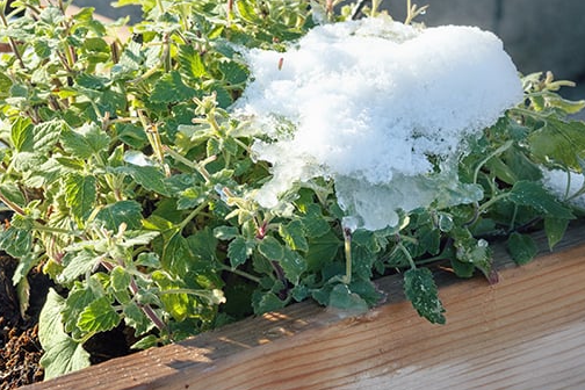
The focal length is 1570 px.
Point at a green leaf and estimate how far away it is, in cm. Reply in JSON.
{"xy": [58, 341], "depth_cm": 91.8}
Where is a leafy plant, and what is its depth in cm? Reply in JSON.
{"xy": [185, 161], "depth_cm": 87.4}
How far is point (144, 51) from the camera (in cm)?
96.4
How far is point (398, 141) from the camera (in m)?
0.88
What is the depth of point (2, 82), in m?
0.97
